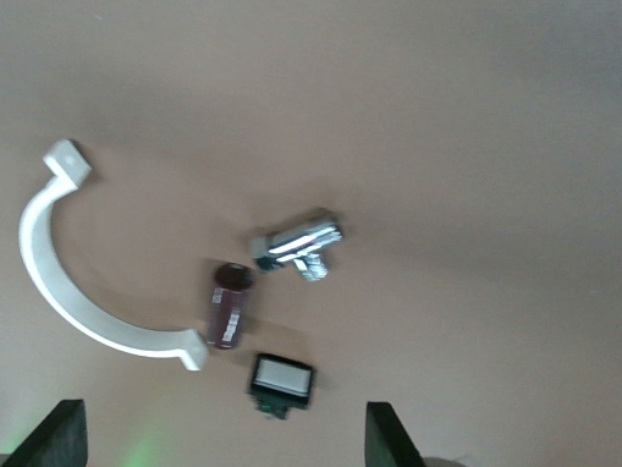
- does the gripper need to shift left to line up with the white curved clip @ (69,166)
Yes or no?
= yes
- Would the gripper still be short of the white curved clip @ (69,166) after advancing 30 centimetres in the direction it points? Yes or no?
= no
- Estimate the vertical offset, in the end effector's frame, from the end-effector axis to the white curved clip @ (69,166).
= 10.2 centimetres up
